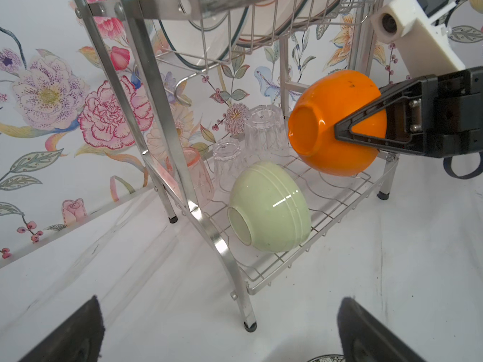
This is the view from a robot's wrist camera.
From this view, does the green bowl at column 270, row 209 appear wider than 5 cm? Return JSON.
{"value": true}
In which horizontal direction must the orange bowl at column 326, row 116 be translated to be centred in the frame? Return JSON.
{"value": "left"}
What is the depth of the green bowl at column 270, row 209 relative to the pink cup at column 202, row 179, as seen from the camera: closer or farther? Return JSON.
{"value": "closer"}
